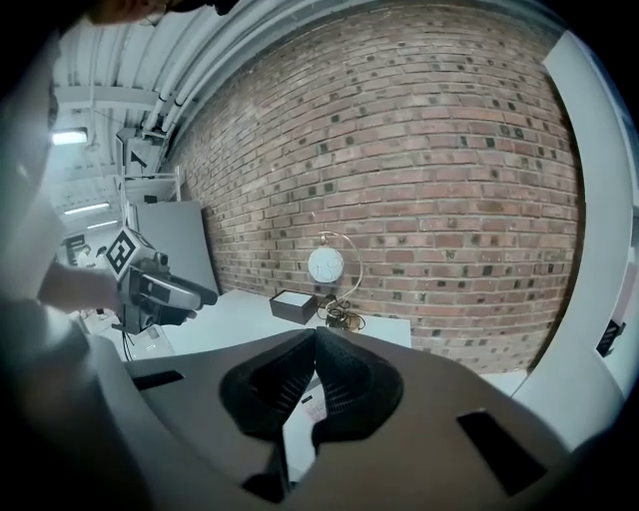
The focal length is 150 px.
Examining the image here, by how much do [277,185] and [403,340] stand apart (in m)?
0.88

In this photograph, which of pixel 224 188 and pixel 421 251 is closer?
pixel 421 251

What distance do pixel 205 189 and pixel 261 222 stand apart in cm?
75.9

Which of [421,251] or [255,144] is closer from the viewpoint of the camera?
[421,251]

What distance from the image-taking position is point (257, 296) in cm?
95.3

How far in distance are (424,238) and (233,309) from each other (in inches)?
40.71

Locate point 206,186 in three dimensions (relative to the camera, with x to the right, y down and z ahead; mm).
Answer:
(-935, -548, 1030)

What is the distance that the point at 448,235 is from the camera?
436 millimetres

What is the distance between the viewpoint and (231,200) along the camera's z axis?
0.91m

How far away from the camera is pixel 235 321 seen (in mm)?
689

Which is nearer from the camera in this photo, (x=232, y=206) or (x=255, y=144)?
(x=255, y=144)

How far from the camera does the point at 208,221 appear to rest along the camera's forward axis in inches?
43.73

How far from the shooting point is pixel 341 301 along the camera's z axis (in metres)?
0.69

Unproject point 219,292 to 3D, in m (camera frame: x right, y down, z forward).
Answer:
(-0.968, 0.400, 1.293)

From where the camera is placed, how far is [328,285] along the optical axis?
27.96 inches

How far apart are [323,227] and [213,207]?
0.97m

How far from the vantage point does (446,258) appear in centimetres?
45.6

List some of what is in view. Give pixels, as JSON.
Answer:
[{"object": "calculator", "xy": [312, 402]}]
